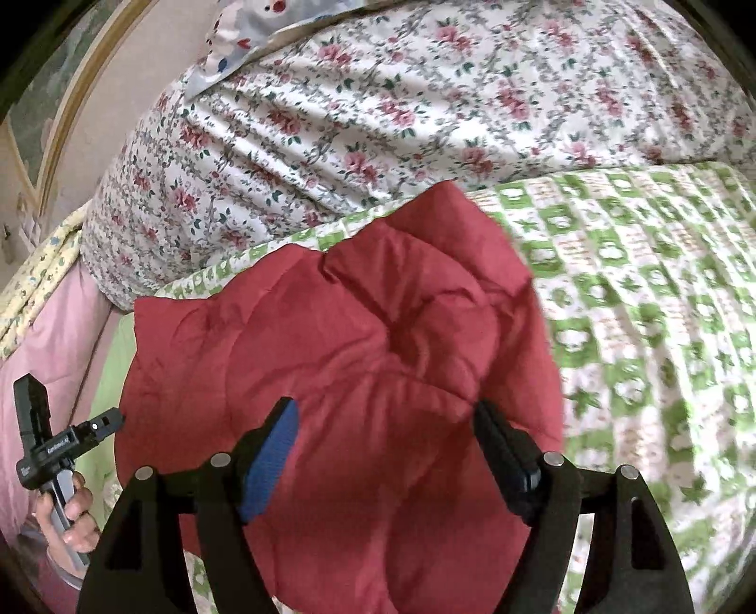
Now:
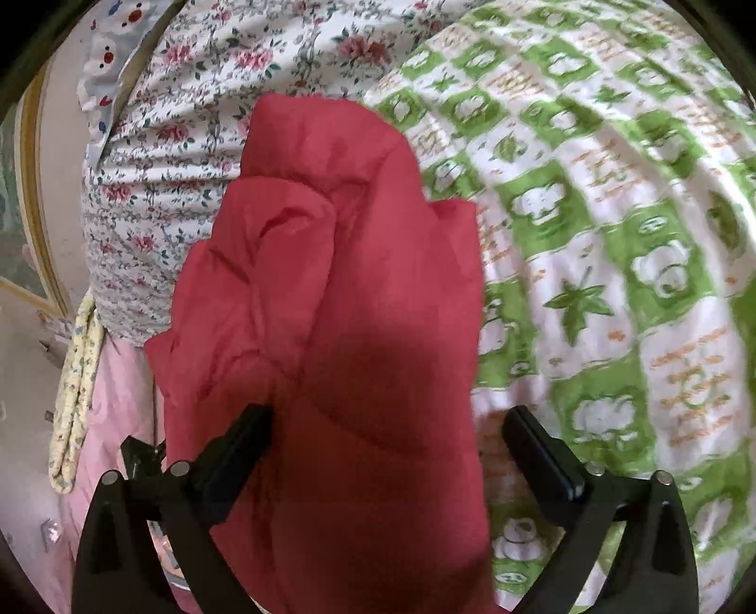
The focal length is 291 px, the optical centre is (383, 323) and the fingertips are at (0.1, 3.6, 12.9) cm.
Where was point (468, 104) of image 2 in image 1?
[543, 252]
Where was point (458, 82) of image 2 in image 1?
[538, 230]
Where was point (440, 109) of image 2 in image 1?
[521, 246]
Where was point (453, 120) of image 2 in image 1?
[528, 258]
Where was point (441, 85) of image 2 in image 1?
[525, 226]
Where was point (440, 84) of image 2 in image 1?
[525, 224]
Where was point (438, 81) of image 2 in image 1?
[524, 221]
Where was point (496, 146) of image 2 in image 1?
[552, 292]
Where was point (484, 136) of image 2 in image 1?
[545, 281]
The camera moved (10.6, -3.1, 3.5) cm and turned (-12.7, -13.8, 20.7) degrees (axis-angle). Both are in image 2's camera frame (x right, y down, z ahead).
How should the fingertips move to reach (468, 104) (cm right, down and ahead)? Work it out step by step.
Same point in image 1: (543, 252)
Lens distortion: large, but it has little effect on this depth
With the camera's turn undone = (543, 252) rotated by (12.7, 13.8, -20.7) degrees = (614, 71)
Disparity in x = 614 − 468 = 146 px
Pixels from centre = 614 − 383 = 231 px
Depth = (focal length × move right − pixels from centre × move ahead) / disparity = (291 × 10.6 − 231 × 3.5) / 146 = (3084.6 − 808.5) / 146 = 2276.1 / 146 = 15.6 cm
Right of the camera ≈ 6.0 cm
Down from the camera ≈ -15.5 cm
Offset = (right, down, depth) − fingertips = (6.0, -15.5, 15.6) − (0.1, 3.6, 12.9) = (5.9, -19.1, 2.7) cm
Between the fingers? no
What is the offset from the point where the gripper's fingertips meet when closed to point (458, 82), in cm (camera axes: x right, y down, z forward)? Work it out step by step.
Same point in image 1: (538, 230)
Lens distortion: too large to triangulate
Depth by eye ≈ 15.2 cm
Right of the camera ≈ 5.4 cm
Down from the camera ≈ -17.5 cm
Offset = (right, down, depth) − fingertips = (5.4, -17.5, 15.2) − (0.1, 3.6, 12.9) = (5.3, -21.1, 2.3) cm
Between the fingers? no
